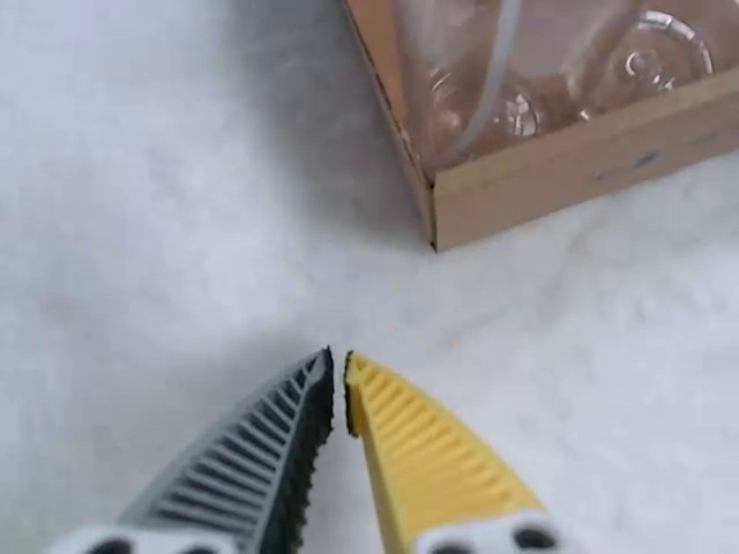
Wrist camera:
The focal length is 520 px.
Find the real distance, not the image one, between the spot at column 393, row 427 and the spot at column 441, row 322.
A: 28.1 inches B: 3.0 inches C: 6.3 inches D: 13.3 inches

B

Guess how far the spot at column 529, row 214 is from the lens.
A: 3.9 inches B: 20.4 inches C: 11.8 inches D: 6.8 inches

D

Between the spot at column 150, row 338 and the spot at column 664, row 531, which is nearer the lens?
A: the spot at column 150, row 338 B: the spot at column 664, row 531

B

Give me the depth of the spot at column 441, row 322.
A: 13.3 inches B: 48.2 inches C: 7.0 inches D: 25.3 inches

C

How far into the scene is the spot at column 426, row 245, counting from the camera?
A: 7.3 inches B: 14.1 inches

A

